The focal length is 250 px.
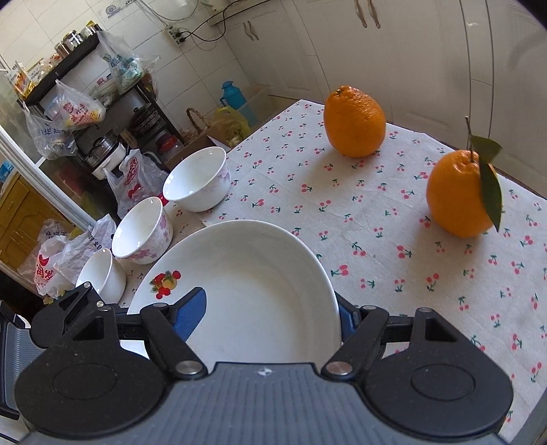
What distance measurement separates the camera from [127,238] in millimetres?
377

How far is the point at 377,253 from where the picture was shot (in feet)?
0.76

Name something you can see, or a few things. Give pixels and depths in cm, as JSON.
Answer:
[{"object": "table", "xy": [393, 212], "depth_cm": 24.8}]

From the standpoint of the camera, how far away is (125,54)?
87.8 centimetres

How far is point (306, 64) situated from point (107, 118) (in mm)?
1296

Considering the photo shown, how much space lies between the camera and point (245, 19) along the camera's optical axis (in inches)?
43.06

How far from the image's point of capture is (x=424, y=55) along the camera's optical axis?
0.57 m

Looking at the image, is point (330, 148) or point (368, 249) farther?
point (330, 148)

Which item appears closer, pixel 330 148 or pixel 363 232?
pixel 363 232

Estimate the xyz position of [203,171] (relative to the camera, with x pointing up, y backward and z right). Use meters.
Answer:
(0.104, -0.401, -0.100)

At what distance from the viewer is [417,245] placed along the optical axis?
0.22 meters

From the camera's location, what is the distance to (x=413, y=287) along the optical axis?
19.8 centimetres

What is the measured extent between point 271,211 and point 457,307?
0.24 metres

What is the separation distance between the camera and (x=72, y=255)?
0.77 m

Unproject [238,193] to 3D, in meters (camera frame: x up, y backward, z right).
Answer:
(0.061, -0.370, -0.039)

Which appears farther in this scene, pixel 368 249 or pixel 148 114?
pixel 148 114

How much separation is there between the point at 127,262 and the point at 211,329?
0.32 m

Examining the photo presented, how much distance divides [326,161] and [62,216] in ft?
5.09
